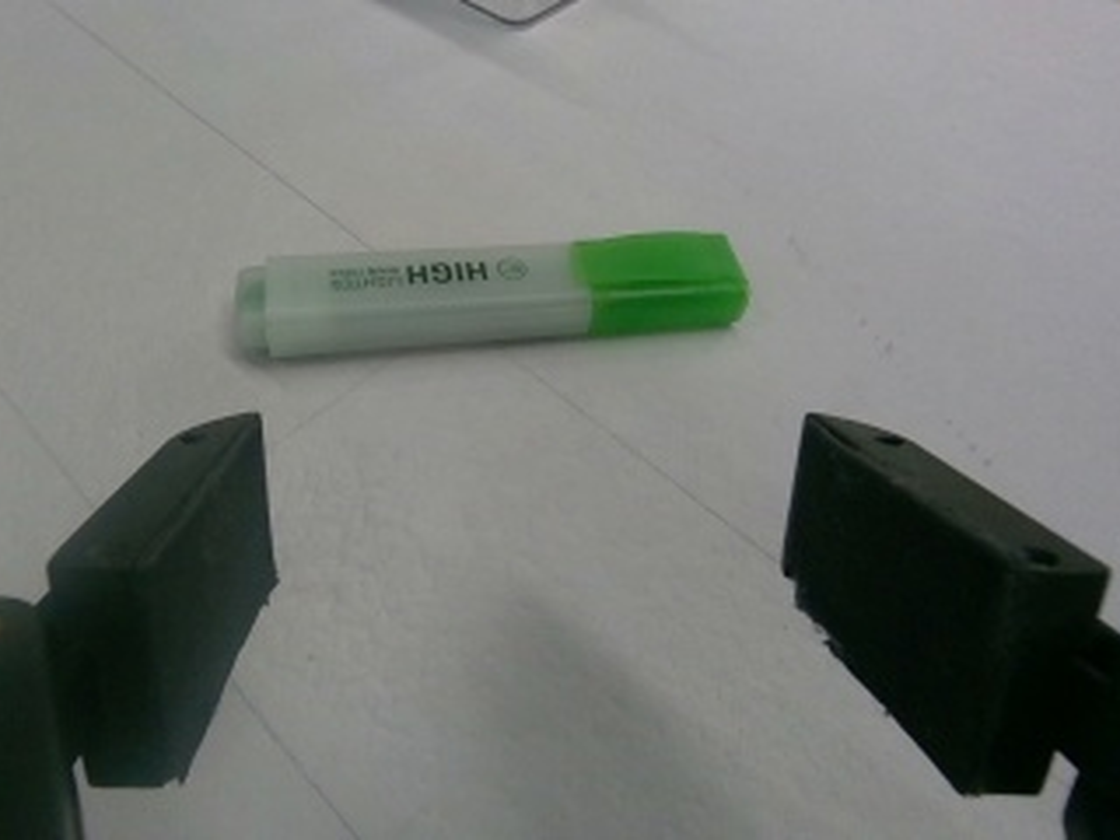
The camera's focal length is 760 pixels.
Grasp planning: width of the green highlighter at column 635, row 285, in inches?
0.9 inches.

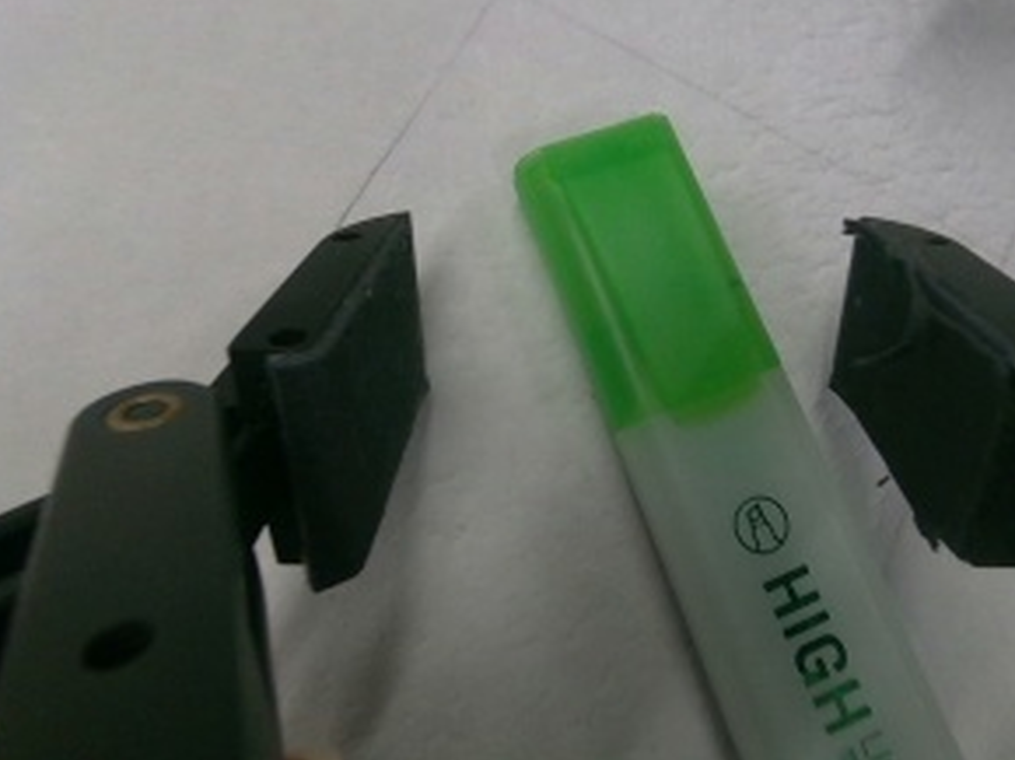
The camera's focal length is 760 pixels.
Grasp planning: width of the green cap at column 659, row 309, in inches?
0.9 inches.

